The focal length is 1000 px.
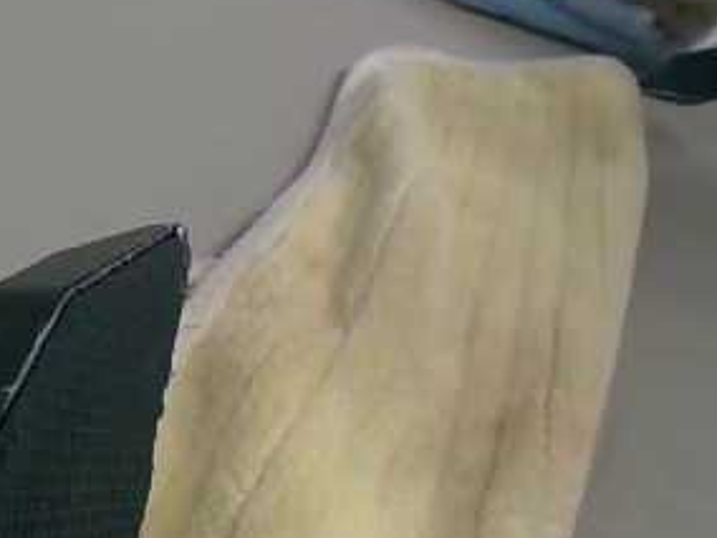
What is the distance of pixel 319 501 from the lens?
0.208m

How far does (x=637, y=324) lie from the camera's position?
1.043ft

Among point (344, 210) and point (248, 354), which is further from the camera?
point (344, 210)

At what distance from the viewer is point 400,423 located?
0.770 feet

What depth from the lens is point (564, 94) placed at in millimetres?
433

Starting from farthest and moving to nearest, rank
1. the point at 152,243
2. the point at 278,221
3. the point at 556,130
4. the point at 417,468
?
the point at 556,130 → the point at 278,221 → the point at 417,468 → the point at 152,243

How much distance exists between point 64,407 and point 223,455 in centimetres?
14.2

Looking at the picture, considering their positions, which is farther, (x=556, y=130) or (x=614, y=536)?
(x=556, y=130)

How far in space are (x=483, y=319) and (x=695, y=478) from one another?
70mm

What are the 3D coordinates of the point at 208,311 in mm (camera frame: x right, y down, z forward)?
(-38, 11, 261)

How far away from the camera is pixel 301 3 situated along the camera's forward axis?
18.80 inches

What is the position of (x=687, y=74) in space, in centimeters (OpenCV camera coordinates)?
(16.1, -9.5, 47.2)

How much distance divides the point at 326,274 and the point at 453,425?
0.063 meters

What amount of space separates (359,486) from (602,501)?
2.66 inches

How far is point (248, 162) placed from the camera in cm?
33.8

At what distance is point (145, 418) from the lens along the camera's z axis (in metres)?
0.093

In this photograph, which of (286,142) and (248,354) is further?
(286,142)

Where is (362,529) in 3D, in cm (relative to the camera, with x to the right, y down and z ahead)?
(0.1, 5.1, 20.5)

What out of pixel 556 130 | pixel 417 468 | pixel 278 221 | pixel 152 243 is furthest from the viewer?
pixel 556 130

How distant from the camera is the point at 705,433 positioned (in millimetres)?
278

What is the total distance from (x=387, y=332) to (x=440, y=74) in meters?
0.186

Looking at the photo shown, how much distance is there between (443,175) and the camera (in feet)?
1.136

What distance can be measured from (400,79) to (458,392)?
186mm
